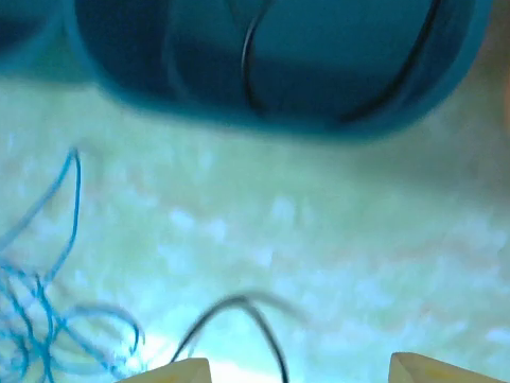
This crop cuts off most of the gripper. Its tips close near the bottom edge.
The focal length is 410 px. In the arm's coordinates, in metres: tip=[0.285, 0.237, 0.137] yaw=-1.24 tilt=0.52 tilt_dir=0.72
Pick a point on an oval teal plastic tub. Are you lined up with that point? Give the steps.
Oval teal plastic tub: at (364, 42)
Spot straight below the gripper: (349, 294)
Error right in the picture ≈ 0.012 m
Error up in the picture ≈ 0.127 m
Picture right, in the arm's axes = (cos(yaw), sin(yaw)) = (cos(-1.24), sin(-1.24)) = (0.325, -0.946)
Picture up, in the arm's axes = (-sin(yaw), cos(yaw)) = (0.946, 0.325)
Move = error right × picture right + error up × picture up = 0.012 × (0.325, -0.946) + 0.127 × (0.946, 0.325) = (0.124, 0.030) m
New position = tip + move = (0.285, 0.237) + (0.124, 0.030) = (0.409, 0.267) m
Length of the move = √(0.124² + 0.030²) = 0.128 m
Lined up (within 0.02 m)? 0.128 ≥ 0.02, so no
